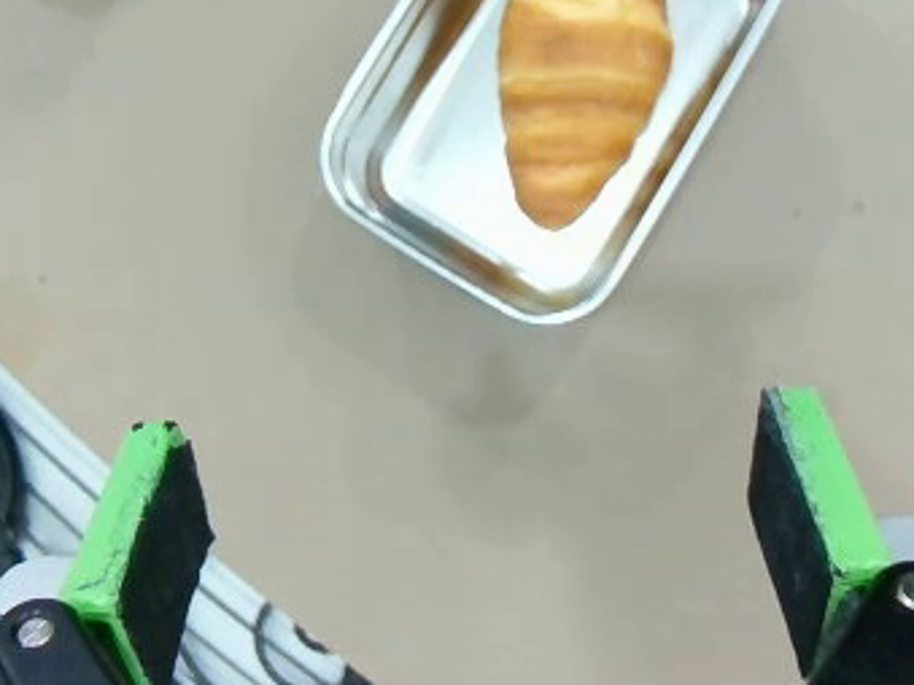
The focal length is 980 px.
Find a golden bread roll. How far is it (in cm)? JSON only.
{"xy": [586, 47], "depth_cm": 37.2}
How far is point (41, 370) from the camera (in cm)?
45.7
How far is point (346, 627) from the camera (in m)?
0.42
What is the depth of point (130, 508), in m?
0.11
